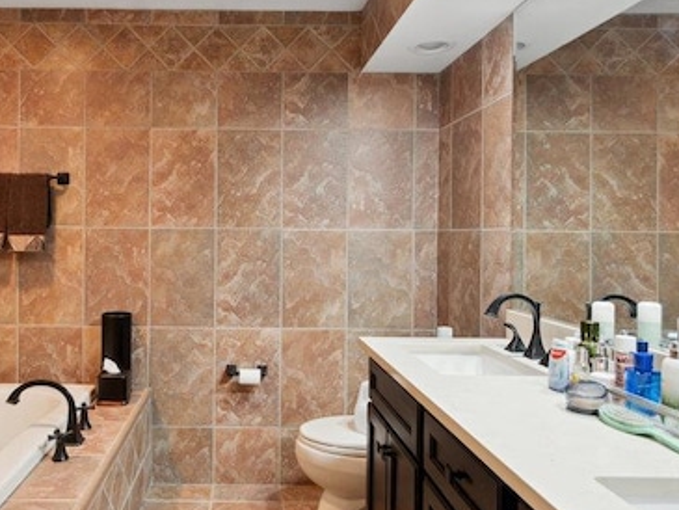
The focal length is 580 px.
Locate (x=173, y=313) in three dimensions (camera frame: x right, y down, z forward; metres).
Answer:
(-0.83, 0.29, 2.83)

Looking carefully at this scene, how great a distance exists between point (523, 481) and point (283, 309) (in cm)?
203

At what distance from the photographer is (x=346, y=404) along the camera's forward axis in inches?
119

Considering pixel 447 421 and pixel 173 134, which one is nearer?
pixel 447 421

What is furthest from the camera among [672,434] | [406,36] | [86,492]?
[406,36]

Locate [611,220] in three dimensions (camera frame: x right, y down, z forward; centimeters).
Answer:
(72, -10, 173)

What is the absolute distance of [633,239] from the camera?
1.67 m

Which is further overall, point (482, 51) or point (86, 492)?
point (482, 51)

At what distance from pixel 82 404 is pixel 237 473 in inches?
39.2

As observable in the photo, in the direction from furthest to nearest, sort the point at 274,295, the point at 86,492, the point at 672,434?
the point at 274,295 → the point at 86,492 → the point at 672,434

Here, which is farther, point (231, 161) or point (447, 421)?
point (231, 161)

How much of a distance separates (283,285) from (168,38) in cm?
137

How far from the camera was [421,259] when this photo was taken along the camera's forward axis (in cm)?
305

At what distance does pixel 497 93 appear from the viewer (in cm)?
237

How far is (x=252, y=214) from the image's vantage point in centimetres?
288

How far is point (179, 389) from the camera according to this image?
9.36 feet

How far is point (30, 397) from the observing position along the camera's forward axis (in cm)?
248

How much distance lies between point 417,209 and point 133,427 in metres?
1.71

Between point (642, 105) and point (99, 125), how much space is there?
2246mm

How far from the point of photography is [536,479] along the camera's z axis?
998mm

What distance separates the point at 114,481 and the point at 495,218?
1759 mm

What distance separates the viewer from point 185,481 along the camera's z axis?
2884mm

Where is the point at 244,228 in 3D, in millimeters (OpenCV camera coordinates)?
(-483, -136, 2881)
